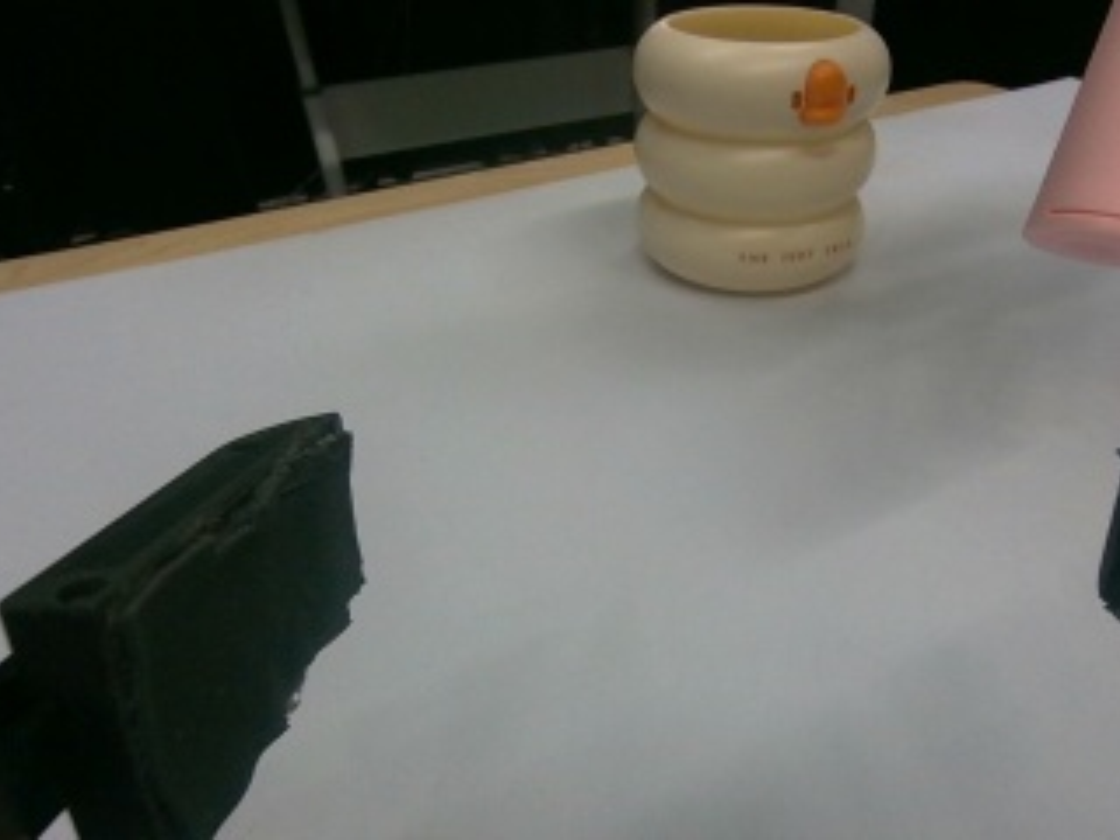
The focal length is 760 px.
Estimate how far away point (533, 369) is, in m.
0.28
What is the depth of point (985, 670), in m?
0.18
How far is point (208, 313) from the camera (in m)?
0.32
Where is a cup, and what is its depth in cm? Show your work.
Position in the image: (757, 148)
Endpoints: (635, 150), (873, 150)
Size in the image = 873 - 635 = 238 px
True size ≈ 9.6 cm
Depth = focal length · true size / size in the image = 760 · 9.6 / 238 = 30.7 cm
